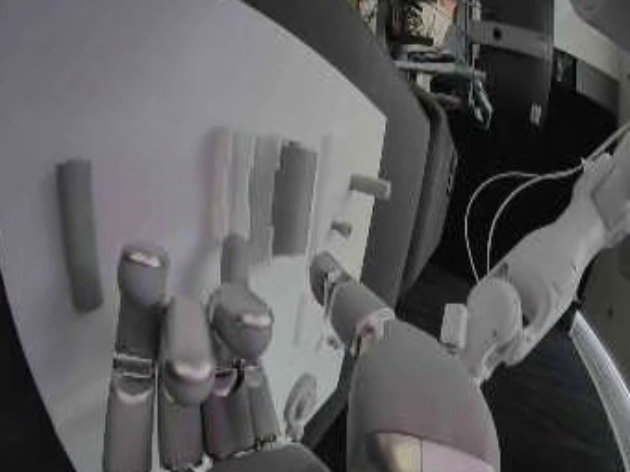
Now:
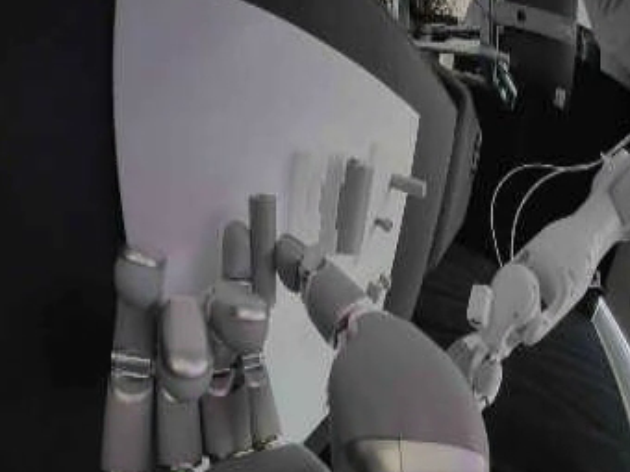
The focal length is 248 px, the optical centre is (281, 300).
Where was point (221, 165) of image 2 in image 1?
[113, 140]
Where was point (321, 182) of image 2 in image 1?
[255, 170]
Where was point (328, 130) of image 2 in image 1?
[264, 110]
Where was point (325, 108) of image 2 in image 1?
[259, 83]
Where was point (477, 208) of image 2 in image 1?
[451, 229]
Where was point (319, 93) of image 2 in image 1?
[251, 65]
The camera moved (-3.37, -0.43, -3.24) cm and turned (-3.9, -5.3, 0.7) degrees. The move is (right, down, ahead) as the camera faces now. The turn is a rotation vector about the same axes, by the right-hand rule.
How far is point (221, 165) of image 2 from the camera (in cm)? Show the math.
Same point in image 1: (113, 140)
Lens distortion: too large to triangulate
Depth ≈ 11.8 cm
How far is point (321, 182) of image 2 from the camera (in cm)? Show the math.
Same point in image 1: (255, 170)
Lens distortion: too large to triangulate
Depth ≈ 17.5 cm
